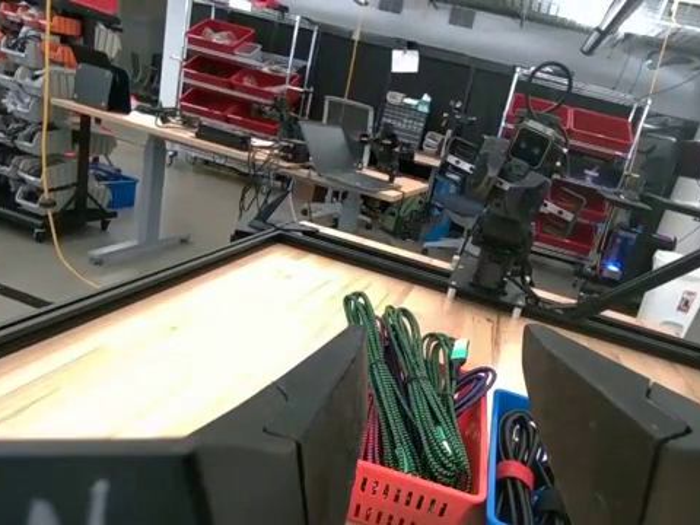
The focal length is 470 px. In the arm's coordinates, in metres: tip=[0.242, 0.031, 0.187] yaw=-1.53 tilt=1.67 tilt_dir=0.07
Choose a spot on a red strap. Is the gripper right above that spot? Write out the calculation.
Red strap: pixel (511, 468)
Spot straight below the gripper: below the picture
Offset right in the picture ≈ 0.098 m
Offset up in the picture ≈ 0.163 m
Picture right, in the arm's axes = (cos(yaw), sin(yaw)) = (cos(-1.53), sin(-1.53)) = (0.041, -0.999)
Picture up, in the arm's axes = (-sin(yaw), cos(yaw)) = (0.999, 0.041)
Move = offset right × picture right + offset up × picture up = 0.098 × (0.041, -0.999) + 0.163 × (0.999, 0.041) = (0.167, -0.091) m
Goal = tip + move = (0.242, 0.031) + (0.167, -0.091) = (0.409, -0.060) m
Distance to move = √(0.167² + (-0.091)²) = 0.190 m
Lined up (within 0.02 m)? 0.190 ≥ 0.02, so no
